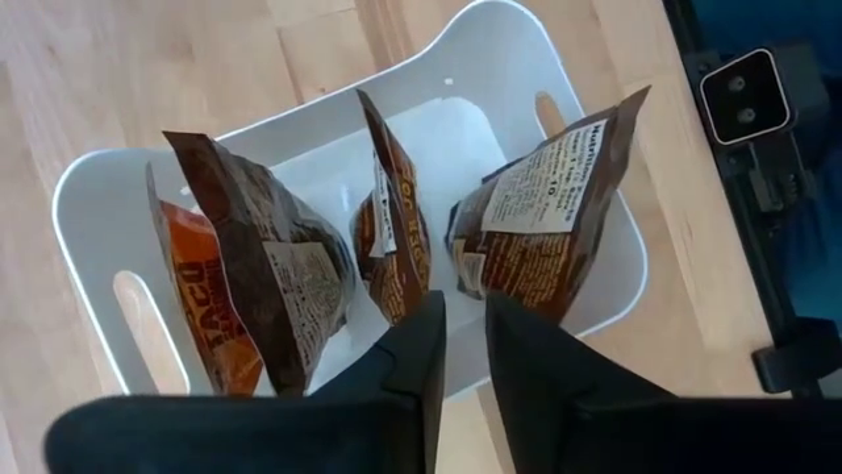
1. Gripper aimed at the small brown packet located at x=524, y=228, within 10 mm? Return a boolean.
false
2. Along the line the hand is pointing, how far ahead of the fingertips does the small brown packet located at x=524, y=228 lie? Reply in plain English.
Along the tool axis, the small brown packet located at x=524, y=228 sits beyond the tool tip by 5.2 cm.
